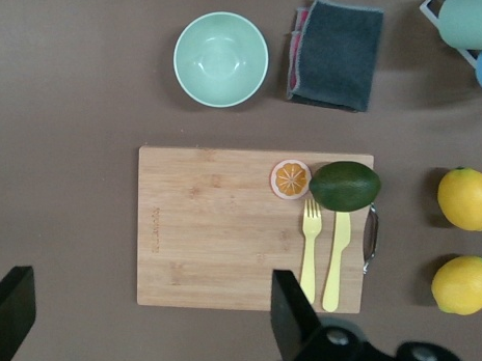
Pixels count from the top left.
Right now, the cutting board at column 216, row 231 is 43 cm from the gripper tips.
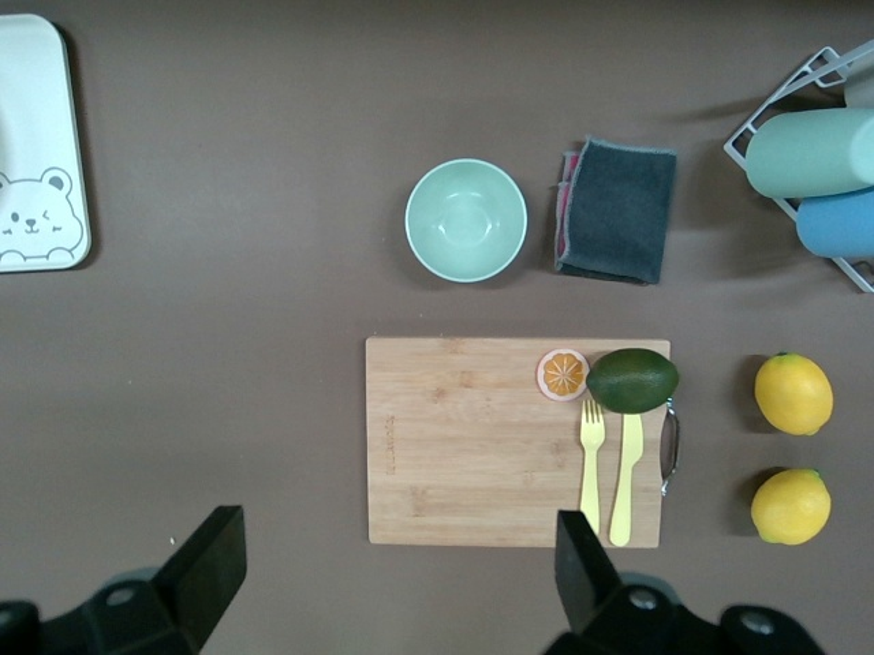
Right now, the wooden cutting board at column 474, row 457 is 44 cm from the gripper tips.
